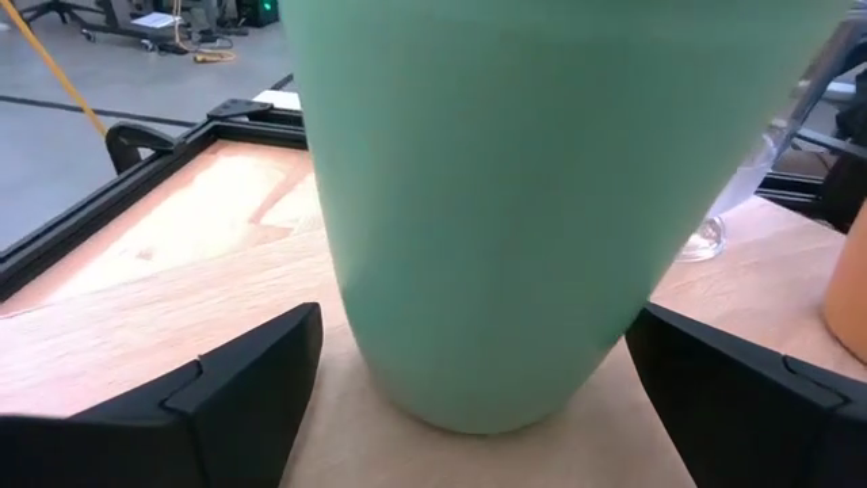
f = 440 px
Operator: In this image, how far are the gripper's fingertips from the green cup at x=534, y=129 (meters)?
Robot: 0.070
